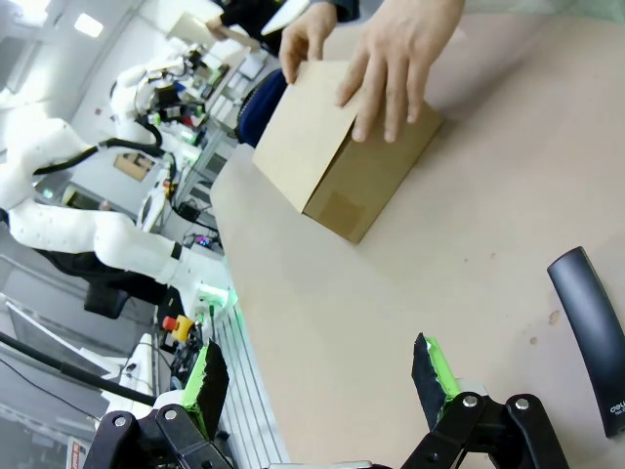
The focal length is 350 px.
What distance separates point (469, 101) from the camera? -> 36.5 cm.
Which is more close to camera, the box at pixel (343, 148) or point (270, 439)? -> The box at pixel (343, 148).
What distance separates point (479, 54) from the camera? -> 37.7 cm.
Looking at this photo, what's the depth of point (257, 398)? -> 67.5 cm.
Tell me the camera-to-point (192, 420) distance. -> 9.6 cm.
